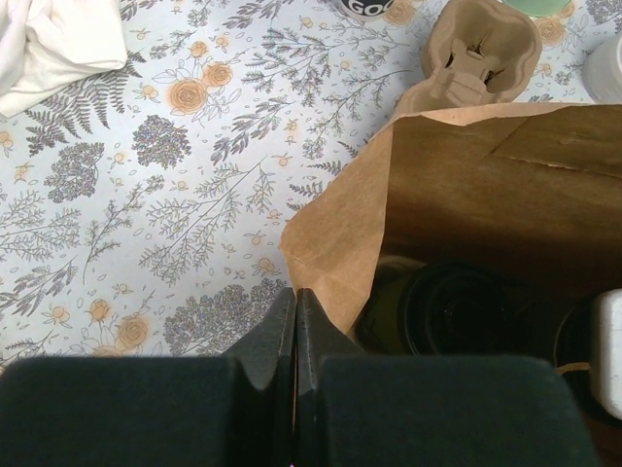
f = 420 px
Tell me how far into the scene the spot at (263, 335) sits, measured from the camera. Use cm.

9.7 cm

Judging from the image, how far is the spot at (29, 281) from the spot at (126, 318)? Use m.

0.102 m

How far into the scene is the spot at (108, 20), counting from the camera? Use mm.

420 mm

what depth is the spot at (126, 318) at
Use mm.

398 mm

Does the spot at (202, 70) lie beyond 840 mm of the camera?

No

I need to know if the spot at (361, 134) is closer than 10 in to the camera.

No

